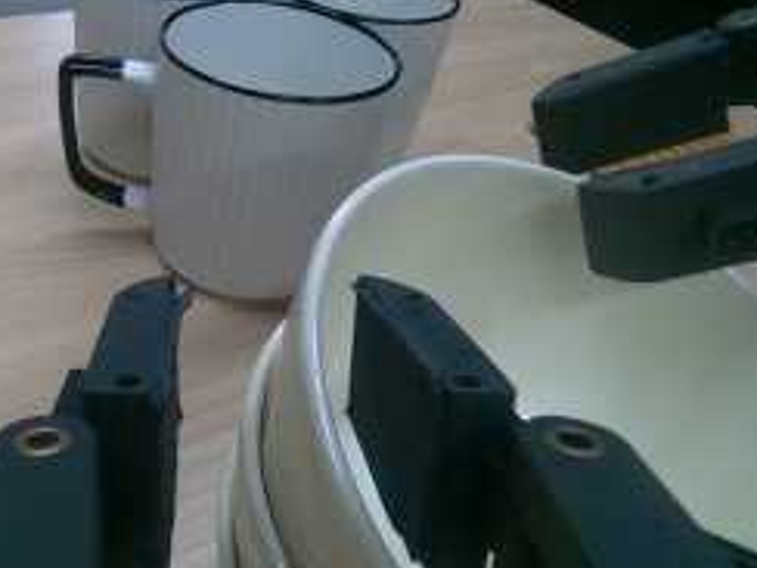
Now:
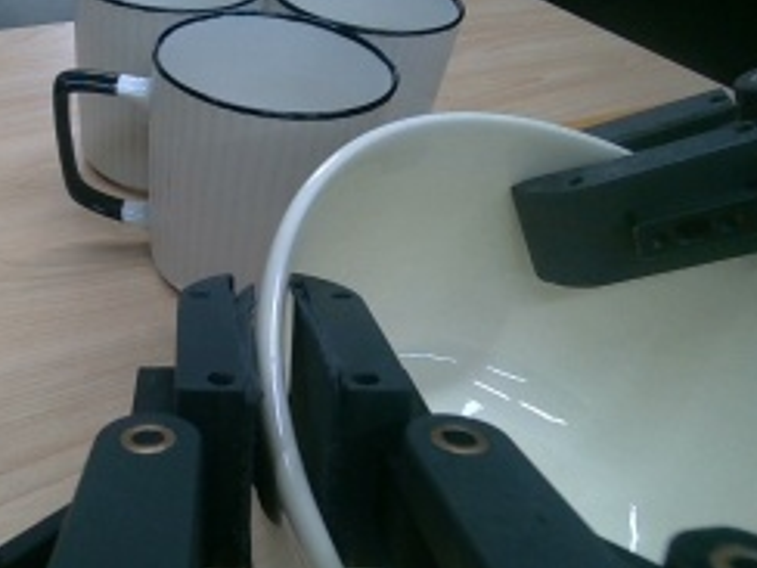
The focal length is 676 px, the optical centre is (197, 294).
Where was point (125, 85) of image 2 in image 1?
[130, 70]
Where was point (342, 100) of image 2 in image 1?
[349, 85]
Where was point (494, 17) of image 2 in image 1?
[480, 12]
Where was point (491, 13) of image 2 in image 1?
[477, 9]
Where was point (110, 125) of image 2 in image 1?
[110, 112]
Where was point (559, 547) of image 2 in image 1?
on the gripper
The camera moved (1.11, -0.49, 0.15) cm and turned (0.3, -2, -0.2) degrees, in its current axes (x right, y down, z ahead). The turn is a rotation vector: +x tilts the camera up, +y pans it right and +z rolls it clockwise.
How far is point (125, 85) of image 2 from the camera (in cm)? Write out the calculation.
Match in image 1: (130, 70)
Lens distortion: small
With the camera's turn undone = (130, 70) rotated by (-0.3, 2, 0.2) degrees = (155, 74)
Parallax in x = 155 - 125 = 30 px
Pixels from centre = 155 - 197 = -42 px
Depth = (focal length × move right - pixels from centre × move ahead) / parallax = (676 × 1.11 - (-42) × 0.15) / 30 = (750.36 - (-6.3)) / 30 = 756.66 / 30 = 25.2 cm
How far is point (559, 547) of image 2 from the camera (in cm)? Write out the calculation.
Match in image 1: it moves with the camera, so can't triangulate
Depth ≈ 5.4 cm
